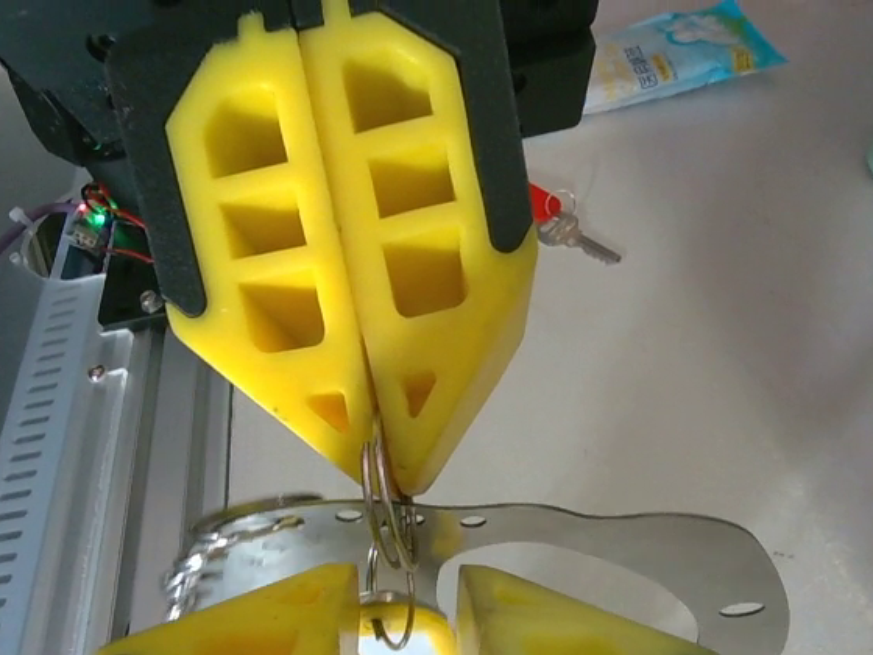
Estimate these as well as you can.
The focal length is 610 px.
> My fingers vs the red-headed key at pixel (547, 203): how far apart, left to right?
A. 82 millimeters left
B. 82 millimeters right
B
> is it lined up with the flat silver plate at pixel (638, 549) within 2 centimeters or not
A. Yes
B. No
B
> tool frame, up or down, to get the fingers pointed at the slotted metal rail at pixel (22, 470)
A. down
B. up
A
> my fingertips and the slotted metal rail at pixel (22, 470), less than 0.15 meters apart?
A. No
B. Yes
A
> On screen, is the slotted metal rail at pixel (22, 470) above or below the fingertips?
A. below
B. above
B
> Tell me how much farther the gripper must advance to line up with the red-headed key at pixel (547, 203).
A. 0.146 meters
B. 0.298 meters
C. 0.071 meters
B
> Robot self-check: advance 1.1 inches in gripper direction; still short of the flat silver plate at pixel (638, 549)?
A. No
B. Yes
A
